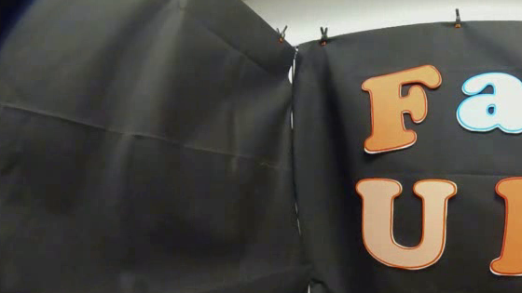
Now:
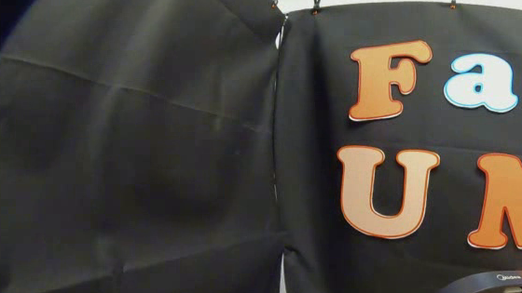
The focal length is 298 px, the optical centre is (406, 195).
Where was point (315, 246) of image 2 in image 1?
[341, 278]
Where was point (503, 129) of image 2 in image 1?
[520, 151]
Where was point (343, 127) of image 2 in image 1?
[360, 160]
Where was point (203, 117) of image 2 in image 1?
[219, 157]
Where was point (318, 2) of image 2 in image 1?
[325, 32]
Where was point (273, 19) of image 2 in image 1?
[283, 53]
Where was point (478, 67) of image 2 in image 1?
[490, 87]
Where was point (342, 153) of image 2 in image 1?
[360, 186]
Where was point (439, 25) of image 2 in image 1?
[446, 46]
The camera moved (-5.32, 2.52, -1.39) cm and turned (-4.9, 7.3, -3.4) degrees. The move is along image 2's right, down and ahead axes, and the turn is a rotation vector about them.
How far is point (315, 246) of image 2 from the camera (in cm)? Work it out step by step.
Same point in image 1: (341, 278)
Lens distortion: too large to triangulate
Depth by eye ≈ 100.5 cm
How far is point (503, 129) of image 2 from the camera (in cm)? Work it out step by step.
Same point in image 1: (520, 151)
Lens distortion: too large to triangulate
Depth by eye ≈ 81.7 cm
